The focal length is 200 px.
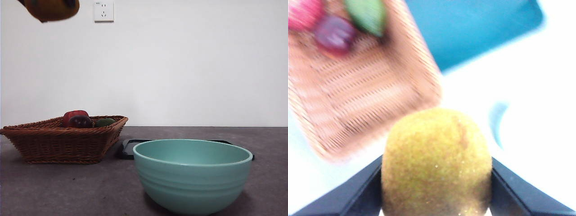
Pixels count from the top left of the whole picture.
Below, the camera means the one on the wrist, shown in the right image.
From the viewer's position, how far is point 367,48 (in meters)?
0.346

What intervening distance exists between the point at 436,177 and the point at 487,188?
0.026 meters

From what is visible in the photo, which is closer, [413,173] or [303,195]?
[413,173]

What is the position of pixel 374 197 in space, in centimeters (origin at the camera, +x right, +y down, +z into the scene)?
(-2.8, 4.1, 9.5)

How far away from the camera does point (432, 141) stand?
0.271 ft

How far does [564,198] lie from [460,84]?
0.290m

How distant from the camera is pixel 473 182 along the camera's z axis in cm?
8.2

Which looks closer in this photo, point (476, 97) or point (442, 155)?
point (442, 155)

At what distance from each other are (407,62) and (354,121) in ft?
0.418

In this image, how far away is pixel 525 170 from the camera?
377 mm

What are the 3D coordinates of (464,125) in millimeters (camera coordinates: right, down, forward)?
(13, 8, 90)

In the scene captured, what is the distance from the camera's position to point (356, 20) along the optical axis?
30.5 cm

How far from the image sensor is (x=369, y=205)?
0.091 meters

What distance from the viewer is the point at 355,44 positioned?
343mm

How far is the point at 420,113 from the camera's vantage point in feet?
0.317

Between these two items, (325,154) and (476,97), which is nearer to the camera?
(325,154)

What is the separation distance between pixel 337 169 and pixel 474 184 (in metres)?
0.306
